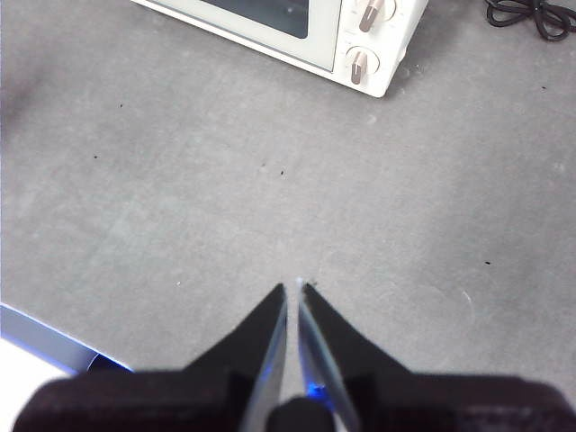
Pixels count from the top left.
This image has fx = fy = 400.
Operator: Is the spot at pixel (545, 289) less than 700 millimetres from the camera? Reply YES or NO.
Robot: YES
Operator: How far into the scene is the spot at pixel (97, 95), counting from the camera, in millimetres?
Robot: 501 millimetres
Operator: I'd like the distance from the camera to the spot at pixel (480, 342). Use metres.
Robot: 0.417 metres
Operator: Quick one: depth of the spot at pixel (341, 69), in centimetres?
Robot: 45.8 centimetres
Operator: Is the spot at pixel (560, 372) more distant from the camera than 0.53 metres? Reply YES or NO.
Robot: NO
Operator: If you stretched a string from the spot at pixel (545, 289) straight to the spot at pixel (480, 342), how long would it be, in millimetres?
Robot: 95 millimetres
